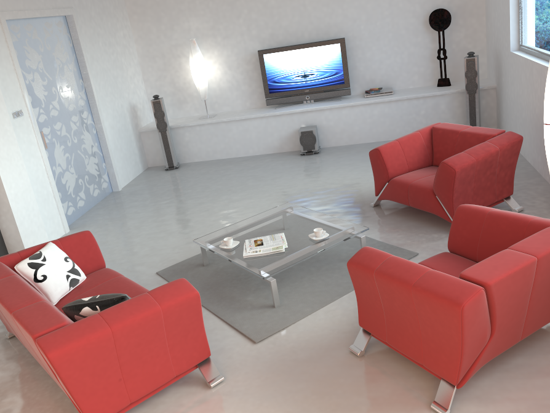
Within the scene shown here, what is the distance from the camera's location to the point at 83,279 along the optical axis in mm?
4276

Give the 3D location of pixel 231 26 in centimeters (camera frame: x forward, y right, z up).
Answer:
(862, -69, 286)

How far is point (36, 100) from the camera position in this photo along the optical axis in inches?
253

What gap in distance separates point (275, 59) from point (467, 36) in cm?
292

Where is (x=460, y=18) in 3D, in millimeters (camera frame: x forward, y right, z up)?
(8056, 2768, 2809)

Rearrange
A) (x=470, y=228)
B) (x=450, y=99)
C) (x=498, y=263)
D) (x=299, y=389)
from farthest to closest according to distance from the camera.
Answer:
1. (x=450, y=99)
2. (x=470, y=228)
3. (x=299, y=389)
4. (x=498, y=263)

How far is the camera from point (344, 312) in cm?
399

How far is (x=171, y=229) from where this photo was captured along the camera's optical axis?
617 cm

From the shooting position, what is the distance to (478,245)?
11.7 feet

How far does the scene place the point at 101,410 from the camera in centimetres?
307

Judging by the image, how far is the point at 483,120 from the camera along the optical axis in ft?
26.1

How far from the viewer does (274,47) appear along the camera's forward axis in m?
8.64

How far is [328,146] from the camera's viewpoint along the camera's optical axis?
27.8ft

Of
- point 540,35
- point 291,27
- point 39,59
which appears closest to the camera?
point 540,35

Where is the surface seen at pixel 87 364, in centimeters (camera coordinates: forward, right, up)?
(294, -100, -84)

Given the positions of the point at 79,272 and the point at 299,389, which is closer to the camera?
the point at 299,389

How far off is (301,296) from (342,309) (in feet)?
1.30

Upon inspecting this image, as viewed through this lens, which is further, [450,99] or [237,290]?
[450,99]

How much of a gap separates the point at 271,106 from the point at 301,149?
117cm

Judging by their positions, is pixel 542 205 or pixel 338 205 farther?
pixel 338 205

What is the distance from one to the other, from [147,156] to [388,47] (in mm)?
4243

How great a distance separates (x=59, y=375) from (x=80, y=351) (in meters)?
0.15

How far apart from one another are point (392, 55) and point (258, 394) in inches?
254
